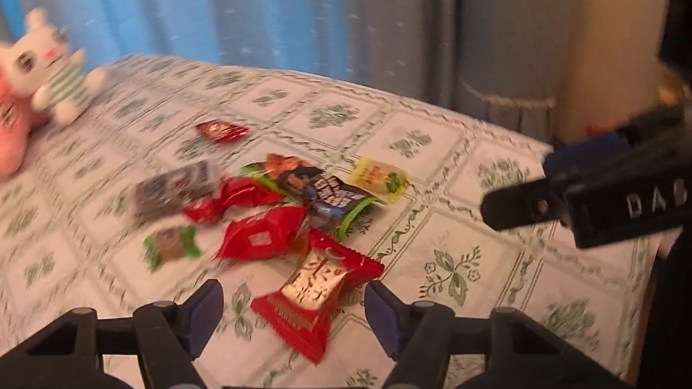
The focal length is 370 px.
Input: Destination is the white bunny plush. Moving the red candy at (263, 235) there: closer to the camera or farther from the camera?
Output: Farther.
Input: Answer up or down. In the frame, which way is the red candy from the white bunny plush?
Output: Down.
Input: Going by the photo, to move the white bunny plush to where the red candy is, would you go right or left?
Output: Right.
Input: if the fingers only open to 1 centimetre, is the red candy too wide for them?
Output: Yes.
